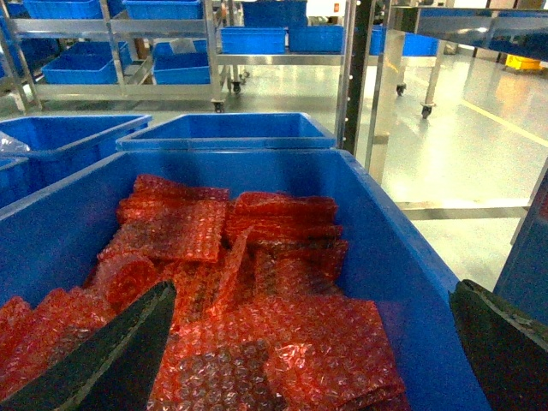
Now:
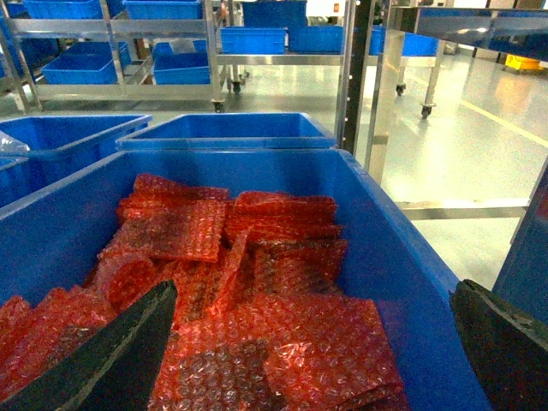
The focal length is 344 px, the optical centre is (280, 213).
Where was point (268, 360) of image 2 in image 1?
[268, 362]
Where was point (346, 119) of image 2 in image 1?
[346, 119]
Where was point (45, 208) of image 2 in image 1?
[45, 209]
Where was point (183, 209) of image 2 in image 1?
[183, 209]
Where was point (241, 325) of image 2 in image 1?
[241, 326]
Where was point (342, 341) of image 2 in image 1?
[342, 342]
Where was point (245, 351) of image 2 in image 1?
[245, 352]
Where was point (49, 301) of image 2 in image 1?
[49, 302]
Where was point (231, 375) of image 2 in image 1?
[232, 376]
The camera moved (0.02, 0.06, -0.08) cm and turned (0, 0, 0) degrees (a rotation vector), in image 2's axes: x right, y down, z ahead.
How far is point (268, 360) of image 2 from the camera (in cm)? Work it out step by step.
In image 1: (268, 362)
Lens distortion: small
Without the rotation = (268, 362) rotated by (0, 0, 0) degrees = (268, 362)
Disparity in y = 362 − 360 = 2 px, too small to triangulate
Depth by eye ≈ 22.8 cm
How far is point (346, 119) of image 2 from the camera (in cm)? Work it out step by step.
In image 1: (346, 119)
Lens distortion: small
Without the rotation = (346, 119) rotated by (0, 0, 0) degrees = (346, 119)
Disparity in x = 346 − 346 = 0 px, too small to triangulate
Depth by eye ≈ 78.3 cm
